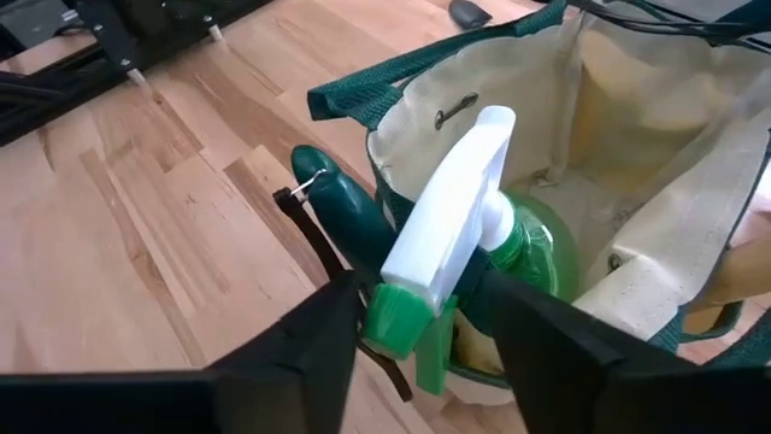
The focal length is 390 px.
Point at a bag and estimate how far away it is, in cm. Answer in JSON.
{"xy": [639, 152], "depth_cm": 23.3}
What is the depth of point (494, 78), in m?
0.209
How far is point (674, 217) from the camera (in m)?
0.144
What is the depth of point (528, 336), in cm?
8.1
